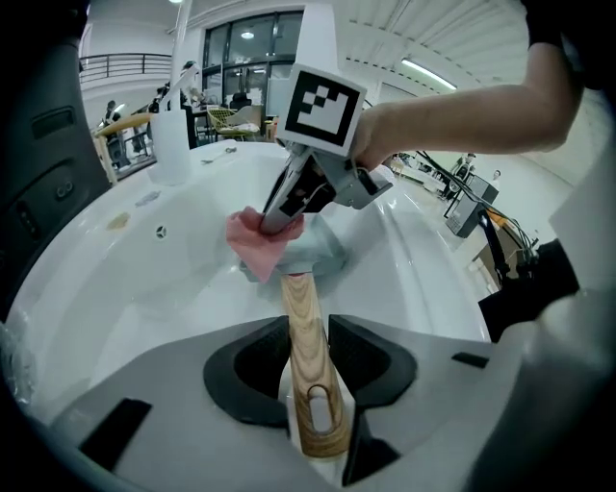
Question: camera to the surface at (214, 305) distance pls
Reply in plain English.
Answer: From the viewpoint of this photo, the surface at (214, 305) is 7.9 inches away.

Question: Compute the depth of the surface at (309, 309) in camera coordinates. Reply in plain English.
Answer: The z-distance from the camera to the surface at (309, 309) is 5.0 inches.

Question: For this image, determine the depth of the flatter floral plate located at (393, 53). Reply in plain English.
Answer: There isn't a flatter floral plate in this view.

